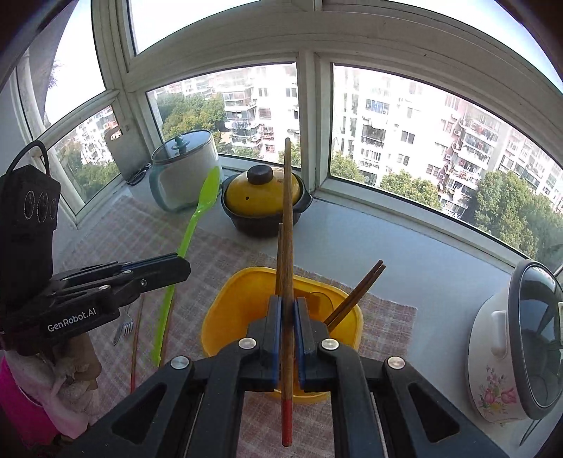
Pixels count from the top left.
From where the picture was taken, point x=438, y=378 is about 233mm away.
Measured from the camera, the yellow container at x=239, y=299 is 241mm away.
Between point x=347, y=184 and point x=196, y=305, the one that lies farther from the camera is point x=347, y=184.
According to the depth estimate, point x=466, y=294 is 316mm from the camera.
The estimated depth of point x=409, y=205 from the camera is 444mm.
